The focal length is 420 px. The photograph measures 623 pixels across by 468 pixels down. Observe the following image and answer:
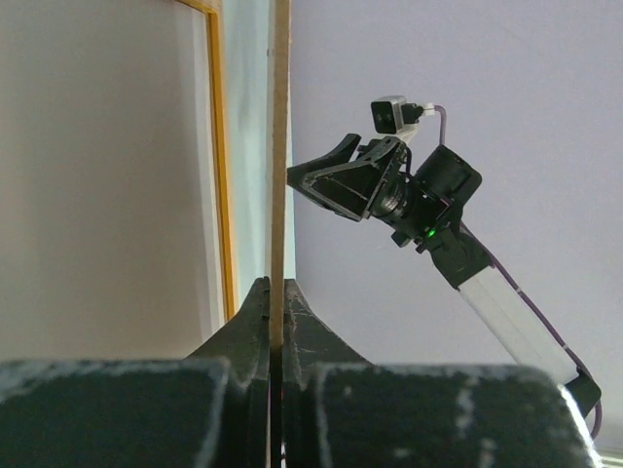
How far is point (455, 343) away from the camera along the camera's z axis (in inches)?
35.37

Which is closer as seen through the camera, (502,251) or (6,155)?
(6,155)

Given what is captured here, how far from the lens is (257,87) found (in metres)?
0.547

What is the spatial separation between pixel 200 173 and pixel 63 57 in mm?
183

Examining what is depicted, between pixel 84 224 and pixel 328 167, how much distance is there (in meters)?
0.282

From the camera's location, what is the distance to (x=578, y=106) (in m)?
0.720

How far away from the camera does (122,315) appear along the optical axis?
27.6cm

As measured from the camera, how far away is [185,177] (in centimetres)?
36.1

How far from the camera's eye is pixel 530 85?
2.365 ft

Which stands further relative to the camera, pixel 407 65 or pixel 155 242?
pixel 407 65

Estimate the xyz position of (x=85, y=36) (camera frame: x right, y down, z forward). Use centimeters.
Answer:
(-12.9, -11.3, 22.9)

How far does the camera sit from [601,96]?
27.95 inches

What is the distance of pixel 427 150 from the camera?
0.778 meters

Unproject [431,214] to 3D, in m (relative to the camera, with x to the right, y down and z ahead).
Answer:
(0.148, -0.024, 0.529)

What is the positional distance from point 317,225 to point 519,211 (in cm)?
37.7

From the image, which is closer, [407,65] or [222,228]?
[222,228]

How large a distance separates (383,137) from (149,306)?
1.178ft
